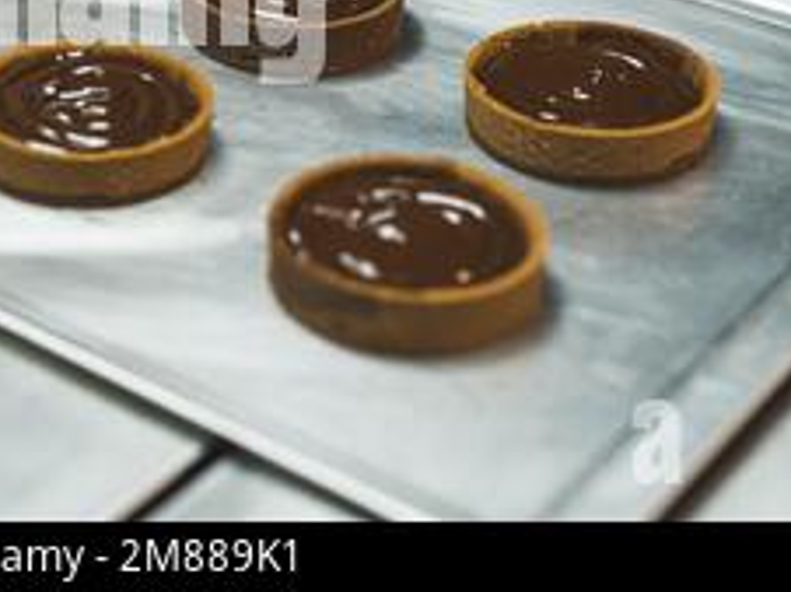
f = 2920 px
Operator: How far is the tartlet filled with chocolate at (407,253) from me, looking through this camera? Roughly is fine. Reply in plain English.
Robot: In this image, the depth of the tartlet filled with chocolate at (407,253) is roughly 87 cm.
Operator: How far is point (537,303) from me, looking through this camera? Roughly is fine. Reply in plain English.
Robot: In this image, the depth of point (537,303) is roughly 87 cm.
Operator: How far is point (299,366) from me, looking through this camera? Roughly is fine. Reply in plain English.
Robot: In this image, the depth of point (299,366) is roughly 85 cm.
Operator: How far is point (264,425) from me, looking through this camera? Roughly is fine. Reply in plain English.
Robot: In this image, the depth of point (264,425) is roughly 82 cm.
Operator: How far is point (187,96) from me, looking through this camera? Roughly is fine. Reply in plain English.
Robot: In this image, the depth of point (187,96) is roughly 96 cm.
